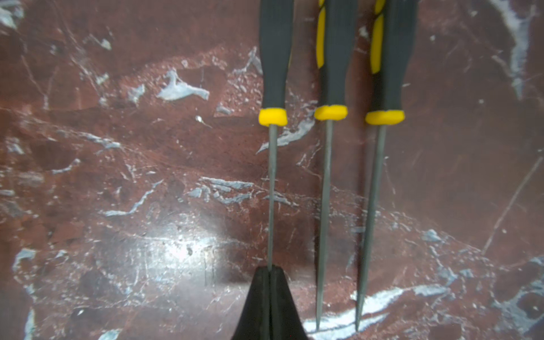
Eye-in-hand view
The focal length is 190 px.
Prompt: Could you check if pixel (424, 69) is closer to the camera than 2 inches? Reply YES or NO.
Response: NO

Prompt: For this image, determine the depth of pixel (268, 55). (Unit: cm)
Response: 7.8 centimetres

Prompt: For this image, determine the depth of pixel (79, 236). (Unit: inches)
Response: 4.2 inches

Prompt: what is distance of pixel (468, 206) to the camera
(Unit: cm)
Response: 11.1 centimetres

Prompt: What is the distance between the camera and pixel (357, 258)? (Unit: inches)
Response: 4.4 inches

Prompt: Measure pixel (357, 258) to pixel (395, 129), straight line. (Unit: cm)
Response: 7.2 centimetres

